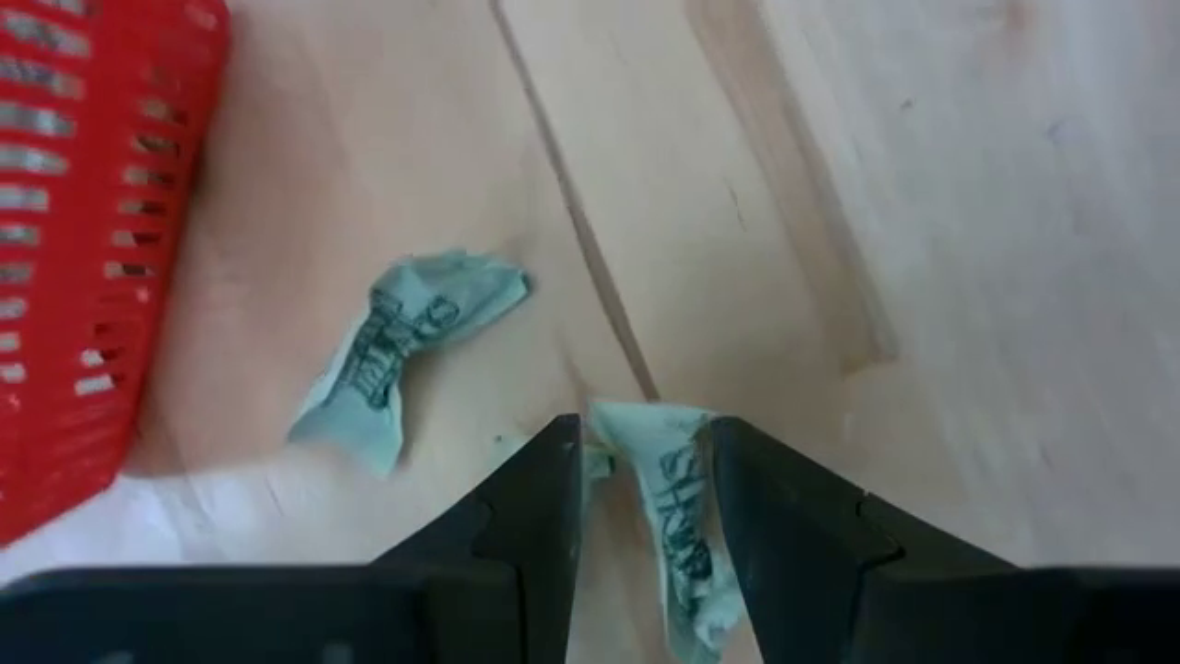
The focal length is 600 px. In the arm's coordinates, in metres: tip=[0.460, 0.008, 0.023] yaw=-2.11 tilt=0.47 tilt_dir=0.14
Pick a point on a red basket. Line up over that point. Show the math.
Red basket: at (113, 63)
Where the gripper would land: (650, 441)
Error right in the image: about -0.095 m
Error up in the image: about 0.070 m
Image right, in the arm's axes = (cos(yaw), sin(yaw)) = (cos(-2.11), sin(-2.11)) = (-0.513, -0.858)
Image up, in the arm's axes = (-sin(yaw), cos(yaw)) = (0.858, -0.513)
Move = error right * image right + error up * image up = -0.095 * (-0.513, -0.858) + 0.070 * (0.858, -0.513) = (0.109, 0.046) m
New position = tip + move = (0.460, 0.008) + (0.109, 0.046) = (0.569, 0.054) m
Distance to move = sqrt(0.109^2 + 0.046^2) = 0.118 m
Lined up before moving (within 0.02 m)? 0.118 >= 0.02, so no
